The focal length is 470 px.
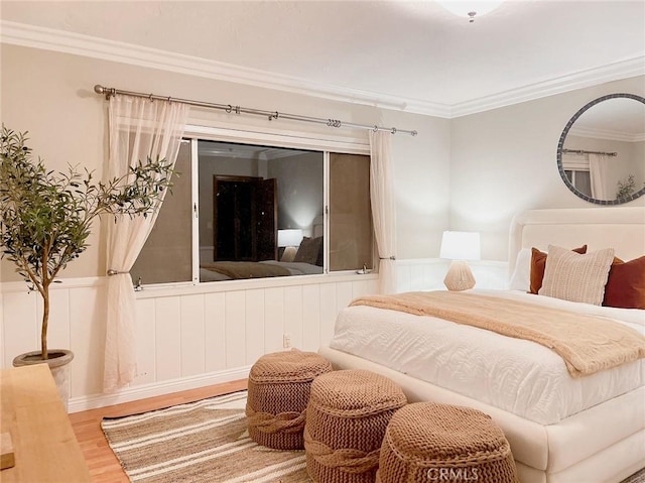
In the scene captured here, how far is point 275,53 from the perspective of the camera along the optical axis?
351 cm

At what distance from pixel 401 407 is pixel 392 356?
491 mm

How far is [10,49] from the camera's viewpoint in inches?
120

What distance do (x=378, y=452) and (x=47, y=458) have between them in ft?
5.03

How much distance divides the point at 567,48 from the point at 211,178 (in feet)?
9.54

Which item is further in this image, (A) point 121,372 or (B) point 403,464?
(A) point 121,372

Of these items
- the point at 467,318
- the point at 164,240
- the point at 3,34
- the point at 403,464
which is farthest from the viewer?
the point at 164,240

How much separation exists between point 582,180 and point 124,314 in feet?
12.6

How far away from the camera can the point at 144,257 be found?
11.8ft

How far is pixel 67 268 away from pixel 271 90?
2.18 meters

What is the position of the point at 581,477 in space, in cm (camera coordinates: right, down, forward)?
(113, 103, 205)

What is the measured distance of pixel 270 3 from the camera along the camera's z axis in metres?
2.69

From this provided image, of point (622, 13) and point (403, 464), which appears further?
point (622, 13)

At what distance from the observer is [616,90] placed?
12.5 feet

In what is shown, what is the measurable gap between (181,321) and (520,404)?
259 centimetres

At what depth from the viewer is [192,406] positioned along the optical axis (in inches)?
131

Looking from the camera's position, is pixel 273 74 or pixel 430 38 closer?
pixel 430 38

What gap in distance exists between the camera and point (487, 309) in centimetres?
277

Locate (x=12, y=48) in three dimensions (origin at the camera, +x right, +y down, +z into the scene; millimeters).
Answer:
(-2026, -1259, 3055)

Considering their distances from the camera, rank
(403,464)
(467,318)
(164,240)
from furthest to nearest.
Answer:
(164,240)
(467,318)
(403,464)

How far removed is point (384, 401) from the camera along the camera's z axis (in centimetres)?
227

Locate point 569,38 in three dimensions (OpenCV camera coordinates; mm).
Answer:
(1713, -1403, 3234)

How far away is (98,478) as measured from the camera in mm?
2422
